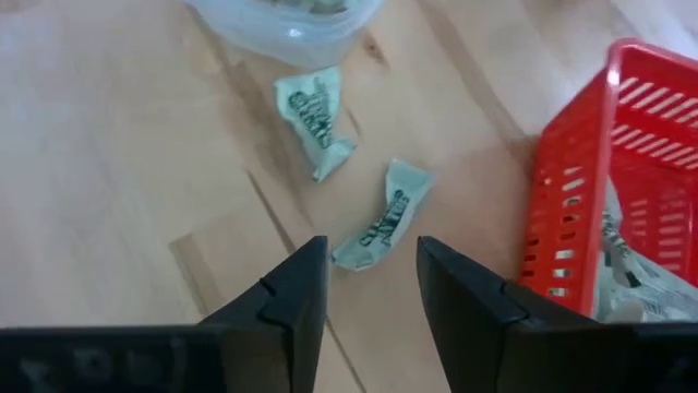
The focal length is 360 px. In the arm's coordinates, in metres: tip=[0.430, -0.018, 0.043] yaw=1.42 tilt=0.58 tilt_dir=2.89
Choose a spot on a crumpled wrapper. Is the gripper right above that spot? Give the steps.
Crumpled wrapper: pixel (384, 218)
Where the gripper would land: (366, 259)
Gap right in the image ≈ 0.009 m
Gap up in the image ≈ 0.018 m
Image right, in the arm's axes = (cos(yaw), sin(yaw)) = (cos(1.42), sin(1.42)) = (0.150, 0.989)
Image up, in the arm's axes = (-sin(yaw), cos(yaw)) = (-0.989, 0.150)
Move = gap right × image right + gap up × image up = 0.009 × (0.150, 0.989) + 0.018 × (-0.989, 0.150) = (-0.016, 0.012) m
Target = tip + move = (0.430, -0.018) + (-0.016, 0.012) = (0.414, -0.006) m
Distance to move = √((-0.016)² + 0.012²) = 0.02000 m
Lined up (within 0.02 m)? 0.02000 ≥ 0.02, so no
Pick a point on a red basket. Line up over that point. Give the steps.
Red basket: pixel (578, 186)
Where the gripper would land: (366, 259)
Gap right in the image ≈ 0.077 m
Gap up in the image ≈ 0.026 m
Image right, in the arm's axes = (cos(yaw), sin(yaw)) = (cos(1.42), sin(1.42)) = (0.150, 0.989)
Image up, in the arm's axes = (-sin(yaw), cos(yaw)) = (-0.989, 0.150)
Move = gap right × image right + gap up × image up = 0.077 × (0.150, 0.989) + 0.026 × (-0.989, 0.150) = (-0.014, 0.080) m
Target = tip + move = (0.430, -0.018) + (-0.014, 0.080) = (0.416, 0.062) m
Distance to move = √((-0.014)² + 0.080²) = 0.081 m
Already lined up (within 0.02 m)? 0.081 ≥ 0.02, so no
